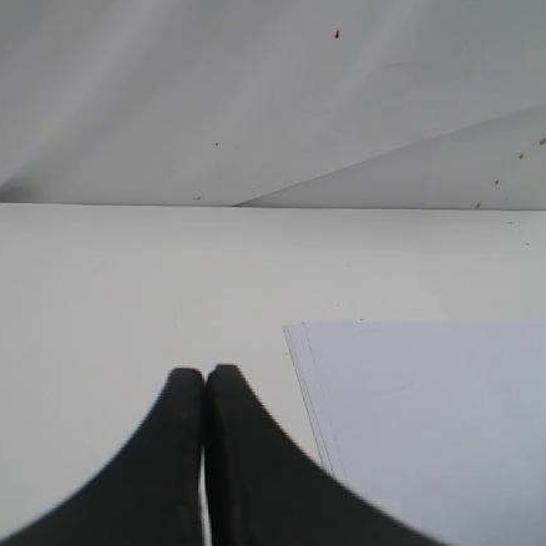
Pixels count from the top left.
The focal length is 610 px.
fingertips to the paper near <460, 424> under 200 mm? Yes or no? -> No
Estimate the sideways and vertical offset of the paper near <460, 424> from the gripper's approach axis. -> 171 mm to the right, then 166 mm down
